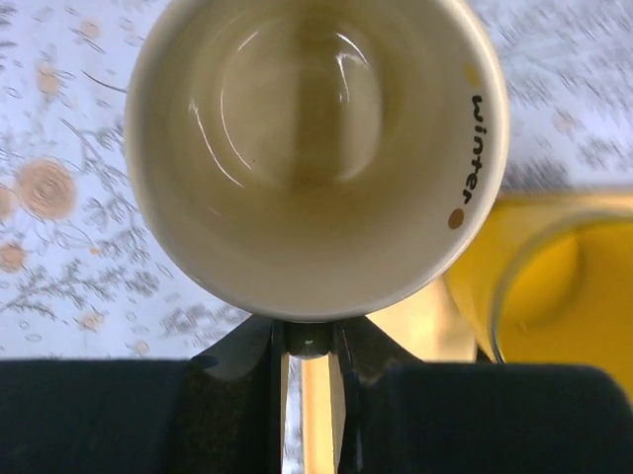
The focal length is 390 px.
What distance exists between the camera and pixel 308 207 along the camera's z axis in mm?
128

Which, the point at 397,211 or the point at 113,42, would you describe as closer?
the point at 397,211

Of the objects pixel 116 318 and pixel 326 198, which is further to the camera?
pixel 116 318

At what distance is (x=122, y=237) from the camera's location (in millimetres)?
245

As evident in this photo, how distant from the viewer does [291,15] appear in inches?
4.38

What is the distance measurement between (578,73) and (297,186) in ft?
0.611

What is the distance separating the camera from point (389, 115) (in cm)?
12.3

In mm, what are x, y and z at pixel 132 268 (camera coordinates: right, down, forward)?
(-121, 17, 248)

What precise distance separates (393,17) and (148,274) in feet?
0.708

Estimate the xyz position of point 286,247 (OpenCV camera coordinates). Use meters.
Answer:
(-0.009, 0.001, 0.111)

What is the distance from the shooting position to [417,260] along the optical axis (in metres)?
0.092

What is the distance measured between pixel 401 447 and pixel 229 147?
108mm

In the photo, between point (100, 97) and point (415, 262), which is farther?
point (100, 97)

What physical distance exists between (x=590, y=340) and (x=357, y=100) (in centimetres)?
17.6

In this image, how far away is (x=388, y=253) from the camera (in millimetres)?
100

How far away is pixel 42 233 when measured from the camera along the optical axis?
0.248 meters

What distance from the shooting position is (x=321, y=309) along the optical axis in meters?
0.090
